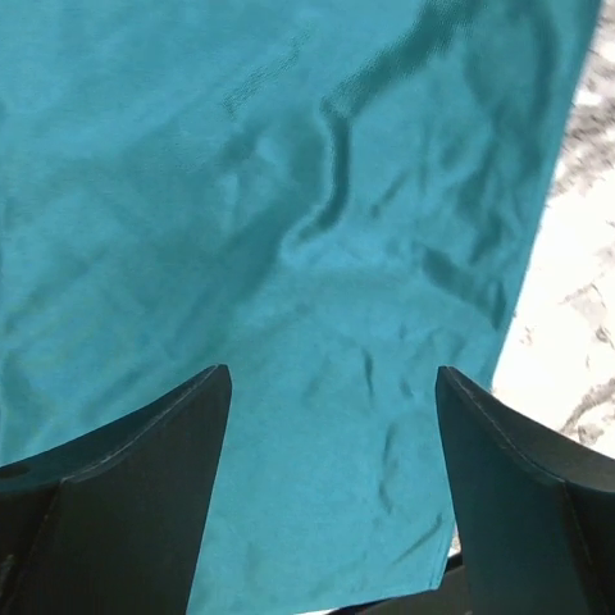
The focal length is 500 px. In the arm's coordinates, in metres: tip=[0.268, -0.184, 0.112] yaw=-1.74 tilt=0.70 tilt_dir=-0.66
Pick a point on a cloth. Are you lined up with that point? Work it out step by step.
Cloth: at (291, 192)
Spot straight below the gripper: (264, 303)
Offset right in the picture ≈ 0.015 m
Offset up in the picture ≈ 0.050 m
Picture right, in the arm's axes = (cos(yaw), sin(yaw)) = (cos(-1.74), sin(-1.74)) = (-0.168, -0.986)
Picture up, in the arm's axes = (-sin(yaw), cos(yaw)) = (0.986, -0.168)
Move = offset right × picture right + offset up × picture up = 0.015 × (-0.168, -0.986) + 0.050 × (0.986, -0.168) = (0.047, -0.023) m
Target = tip + move = (0.268, -0.184) + (0.047, -0.023) = (0.315, -0.207) m
Distance to move = √(0.047² + (-0.023)²) = 0.052 m
Lined up (within 0.02 m)? 0.052 ≥ 0.02, so no
